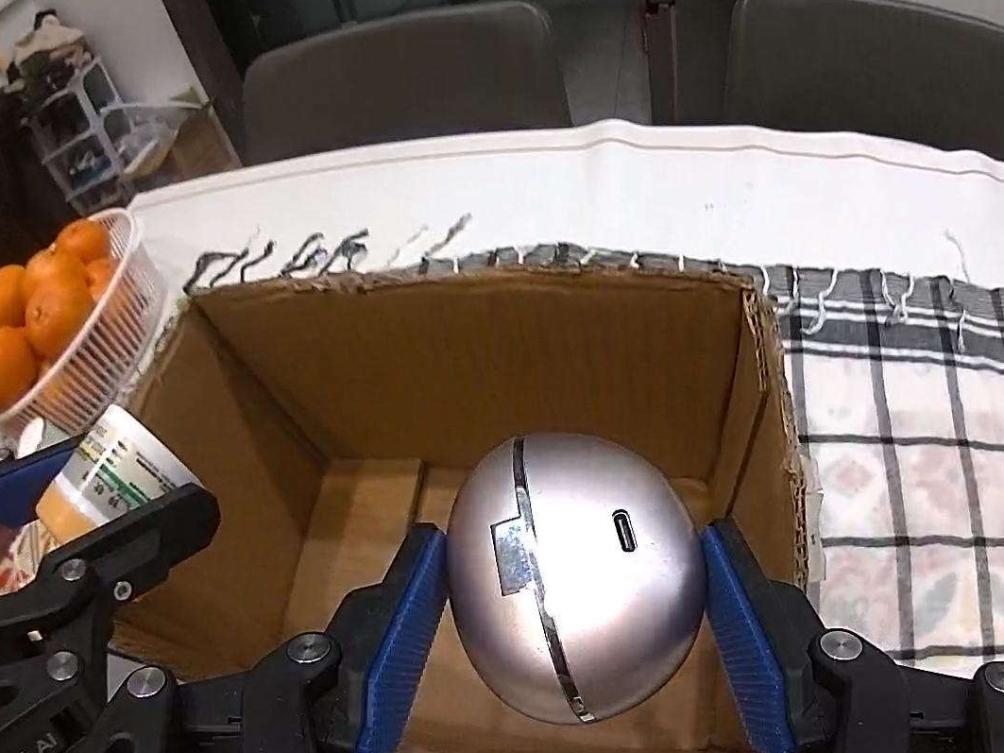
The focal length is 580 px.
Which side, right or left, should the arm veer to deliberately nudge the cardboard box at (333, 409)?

Left.

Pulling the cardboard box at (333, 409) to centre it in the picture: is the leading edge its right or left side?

Right.

